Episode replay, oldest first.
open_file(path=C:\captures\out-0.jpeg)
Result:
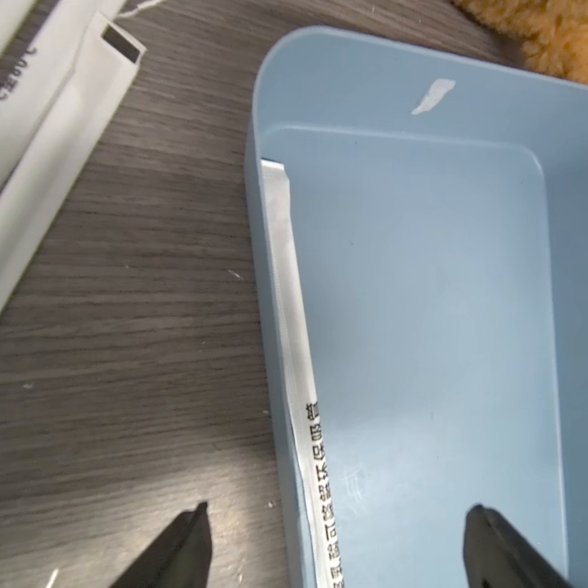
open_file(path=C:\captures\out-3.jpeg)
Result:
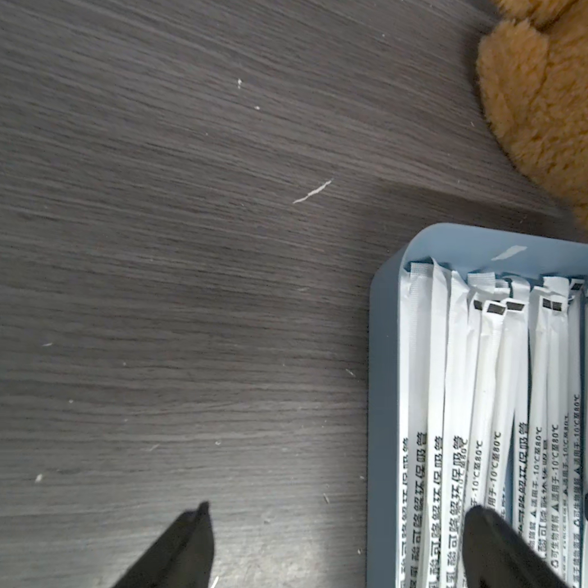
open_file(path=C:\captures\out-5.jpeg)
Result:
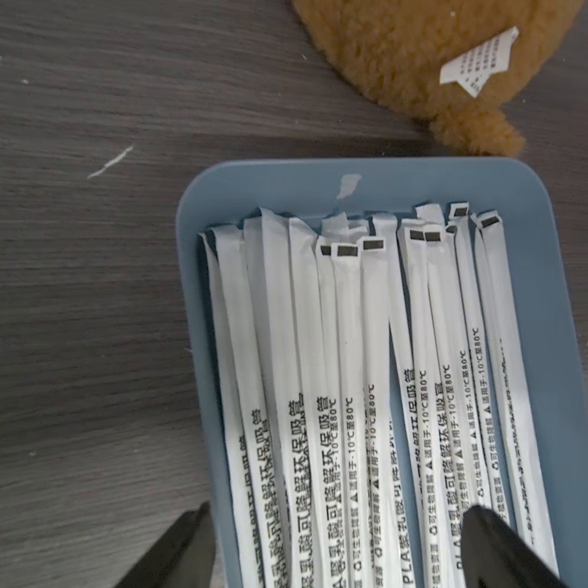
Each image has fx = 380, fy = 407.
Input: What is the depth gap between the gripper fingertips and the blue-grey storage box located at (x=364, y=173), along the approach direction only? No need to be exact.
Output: 12 cm
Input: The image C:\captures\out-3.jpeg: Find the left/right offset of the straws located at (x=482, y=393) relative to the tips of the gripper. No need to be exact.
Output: 8 cm right
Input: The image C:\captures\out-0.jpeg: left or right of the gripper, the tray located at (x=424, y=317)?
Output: right
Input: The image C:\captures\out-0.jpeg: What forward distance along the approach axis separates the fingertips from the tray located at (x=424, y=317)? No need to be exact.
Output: 9 cm
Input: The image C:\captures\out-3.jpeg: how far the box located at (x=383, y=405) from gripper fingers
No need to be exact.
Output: 9 cm
